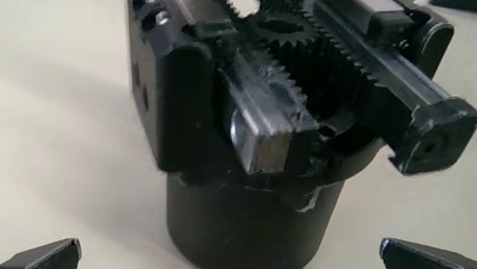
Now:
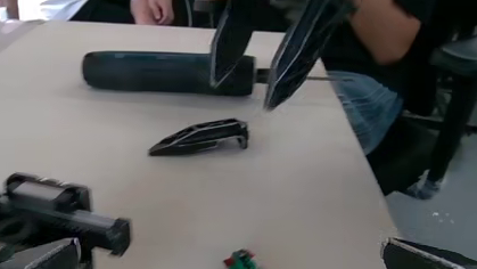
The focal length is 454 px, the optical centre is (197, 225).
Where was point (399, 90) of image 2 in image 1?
out of view
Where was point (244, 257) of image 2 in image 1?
out of view
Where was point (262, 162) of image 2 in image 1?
out of view
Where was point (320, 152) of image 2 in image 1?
out of view
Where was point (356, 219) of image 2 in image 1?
out of view
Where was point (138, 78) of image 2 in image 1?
out of view
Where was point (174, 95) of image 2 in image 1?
out of view
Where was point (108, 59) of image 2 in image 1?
out of view
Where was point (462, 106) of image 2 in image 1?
out of view
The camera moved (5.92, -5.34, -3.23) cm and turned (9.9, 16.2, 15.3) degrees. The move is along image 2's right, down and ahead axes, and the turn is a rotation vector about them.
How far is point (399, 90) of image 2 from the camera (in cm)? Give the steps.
Same point in image 1: out of view, so can't triangulate
Depth by eye ≈ 91.8 cm
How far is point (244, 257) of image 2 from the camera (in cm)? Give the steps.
Same point in image 1: out of view, so can't triangulate
Depth by eye ≈ 22.4 cm
